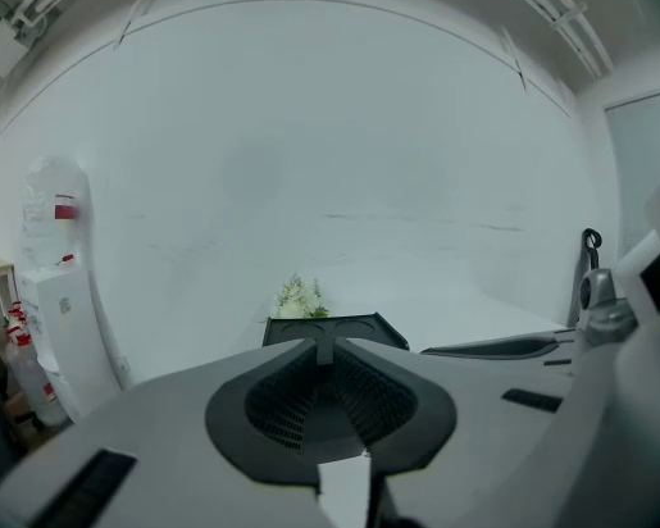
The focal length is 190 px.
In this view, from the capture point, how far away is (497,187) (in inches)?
27.46

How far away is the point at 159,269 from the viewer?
0.575 meters

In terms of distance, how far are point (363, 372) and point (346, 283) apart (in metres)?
0.595

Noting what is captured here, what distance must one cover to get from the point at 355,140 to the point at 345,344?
67.9 cm

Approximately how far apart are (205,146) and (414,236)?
2.670 feet

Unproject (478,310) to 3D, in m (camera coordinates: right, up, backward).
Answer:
(0.711, -0.236, -0.798)

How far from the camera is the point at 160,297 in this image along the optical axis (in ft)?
1.949

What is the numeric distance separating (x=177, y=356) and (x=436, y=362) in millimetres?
953

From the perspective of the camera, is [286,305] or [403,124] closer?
[286,305]

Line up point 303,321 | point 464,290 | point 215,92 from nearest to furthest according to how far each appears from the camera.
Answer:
1. point 303,321
2. point 215,92
3. point 464,290

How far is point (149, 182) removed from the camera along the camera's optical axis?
509mm

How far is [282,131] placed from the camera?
21.64 inches

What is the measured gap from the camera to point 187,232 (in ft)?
1.869

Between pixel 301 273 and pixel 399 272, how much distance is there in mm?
356

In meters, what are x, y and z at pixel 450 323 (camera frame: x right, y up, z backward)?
(0.540, -0.275, -0.784)

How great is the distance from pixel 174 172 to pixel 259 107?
37.6 centimetres

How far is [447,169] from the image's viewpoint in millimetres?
650

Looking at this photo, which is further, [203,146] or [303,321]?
[203,146]

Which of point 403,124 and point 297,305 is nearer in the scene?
point 297,305

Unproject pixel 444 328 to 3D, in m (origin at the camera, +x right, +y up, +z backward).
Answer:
(0.507, -0.295, -0.783)

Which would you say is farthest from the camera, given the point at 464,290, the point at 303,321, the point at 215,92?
the point at 464,290

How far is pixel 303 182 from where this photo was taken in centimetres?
59.4

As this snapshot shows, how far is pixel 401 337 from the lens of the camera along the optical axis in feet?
1.082
